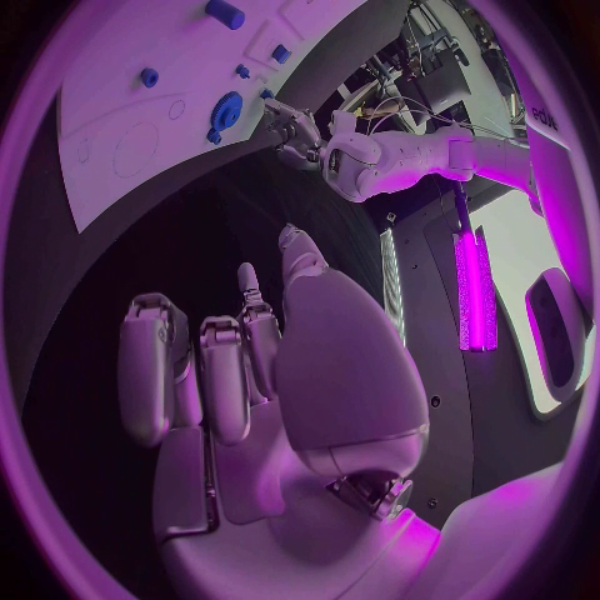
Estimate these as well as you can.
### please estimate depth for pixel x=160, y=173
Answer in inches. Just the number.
7

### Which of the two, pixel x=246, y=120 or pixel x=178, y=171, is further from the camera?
pixel x=246, y=120

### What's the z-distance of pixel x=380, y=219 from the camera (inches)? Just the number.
105

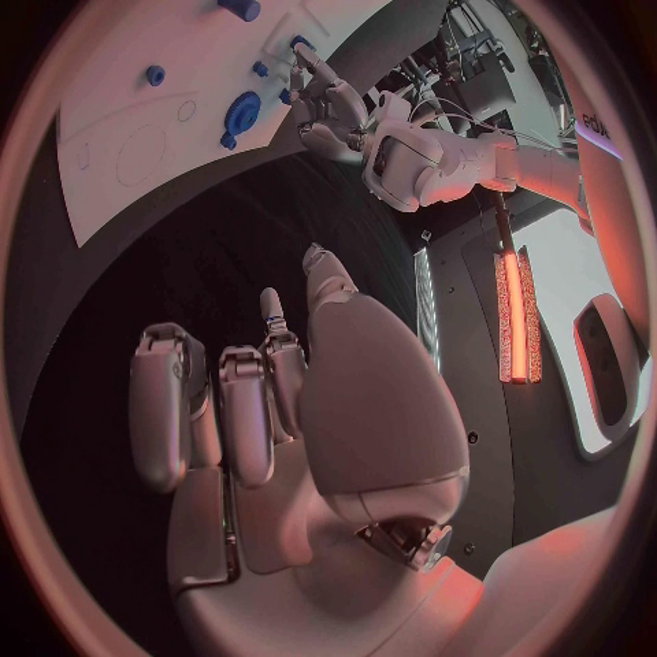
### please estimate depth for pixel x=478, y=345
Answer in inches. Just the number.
49

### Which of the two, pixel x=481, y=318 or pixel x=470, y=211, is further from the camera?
pixel x=470, y=211

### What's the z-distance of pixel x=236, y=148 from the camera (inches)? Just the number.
10

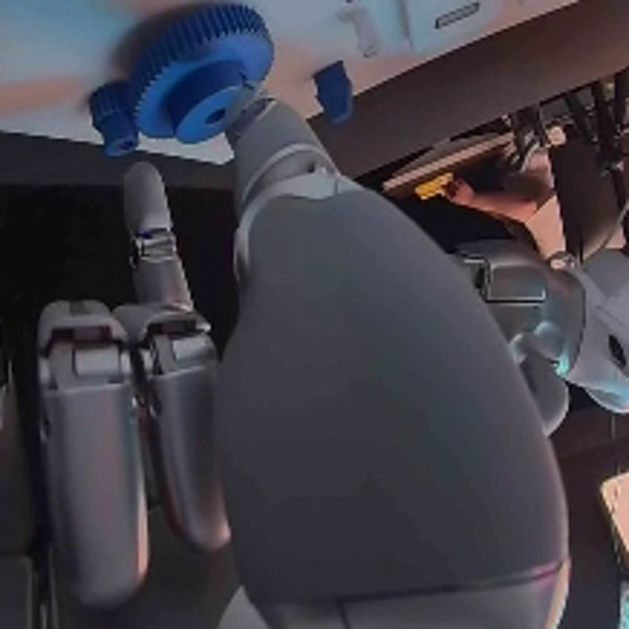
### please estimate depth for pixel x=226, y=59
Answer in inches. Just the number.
5

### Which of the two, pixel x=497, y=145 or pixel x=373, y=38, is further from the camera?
pixel x=497, y=145

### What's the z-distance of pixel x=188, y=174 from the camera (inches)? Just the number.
12

